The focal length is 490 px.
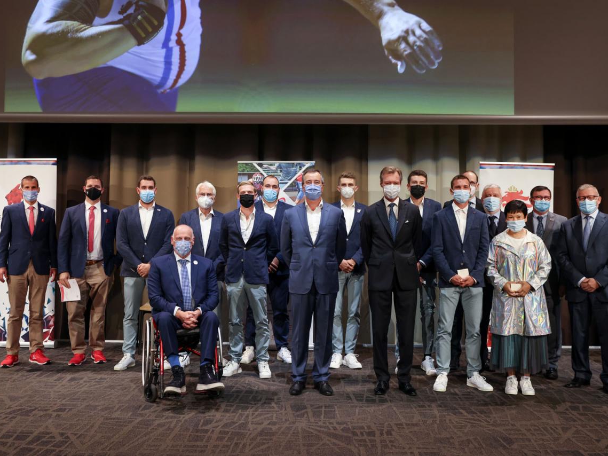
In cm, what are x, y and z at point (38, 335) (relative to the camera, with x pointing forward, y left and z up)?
(459, 249, -100)

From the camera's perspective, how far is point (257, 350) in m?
4.26

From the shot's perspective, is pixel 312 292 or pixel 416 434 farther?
pixel 312 292

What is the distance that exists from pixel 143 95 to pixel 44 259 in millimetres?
1867

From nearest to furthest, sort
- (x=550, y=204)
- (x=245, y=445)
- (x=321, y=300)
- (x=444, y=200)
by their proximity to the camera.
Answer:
1. (x=245, y=445)
2. (x=321, y=300)
3. (x=550, y=204)
4. (x=444, y=200)

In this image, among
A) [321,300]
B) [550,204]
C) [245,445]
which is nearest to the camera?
[245,445]

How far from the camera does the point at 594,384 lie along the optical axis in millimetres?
3932

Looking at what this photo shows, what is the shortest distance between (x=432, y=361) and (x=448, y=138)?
266cm

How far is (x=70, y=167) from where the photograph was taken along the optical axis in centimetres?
566

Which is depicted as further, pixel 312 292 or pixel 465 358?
pixel 465 358

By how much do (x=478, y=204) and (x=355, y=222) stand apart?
1136 mm

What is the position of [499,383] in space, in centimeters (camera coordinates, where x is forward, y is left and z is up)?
(395, -160, -127)

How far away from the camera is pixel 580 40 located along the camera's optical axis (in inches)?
192

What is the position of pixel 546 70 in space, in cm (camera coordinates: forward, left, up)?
(490, -246, 159)

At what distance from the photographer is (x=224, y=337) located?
561 centimetres

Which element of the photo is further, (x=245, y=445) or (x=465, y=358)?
(x=465, y=358)

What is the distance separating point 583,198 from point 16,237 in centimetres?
498

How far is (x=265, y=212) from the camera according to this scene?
452 cm

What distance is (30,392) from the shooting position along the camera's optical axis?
3.70m

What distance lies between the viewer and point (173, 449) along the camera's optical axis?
105 inches

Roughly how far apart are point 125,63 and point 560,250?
444cm

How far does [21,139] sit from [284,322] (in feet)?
12.4

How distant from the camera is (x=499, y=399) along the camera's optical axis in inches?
139
